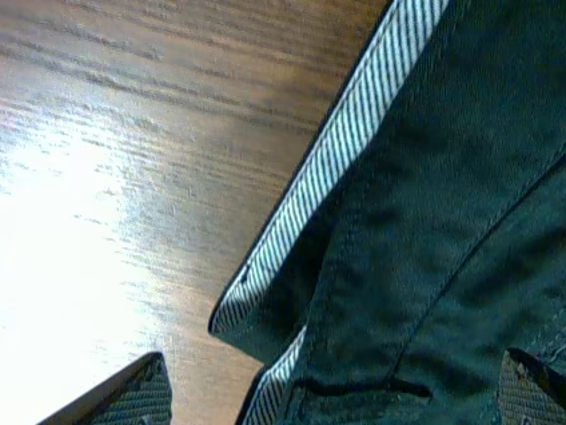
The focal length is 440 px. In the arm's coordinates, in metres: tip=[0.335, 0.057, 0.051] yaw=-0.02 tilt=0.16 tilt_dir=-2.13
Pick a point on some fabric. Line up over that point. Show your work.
Fabric: pixel (533, 225)
Spot straight below the gripper: (349, 237)
Error right in the picture ~ 0.057 m
Error up in the picture ~ 0.004 m
Picture right, in the arm's axes = (cos(yaw), sin(yaw)) = (cos(-0.02), sin(-0.02)) = (1.000, -0.020)
Picture up, in the arm's axes = (-sin(yaw), cos(yaw)) = (0.020, 1.000)
Move = error right * picture right + error up * picture up = 0.057 * (1.000, -0.020) + 0.004 * (0.020, 1.000) = (0.057, 0.003) m
New position = tip + move = (0.335, 0.057) + (0.057, 0.003) = (0.392, 0.060) m
Length of the move = sqrt(0.057**2 + 0.003**2) = 0.057 m
Already lined up (within 0.02 m)? 0.057 >= 0.02, so no
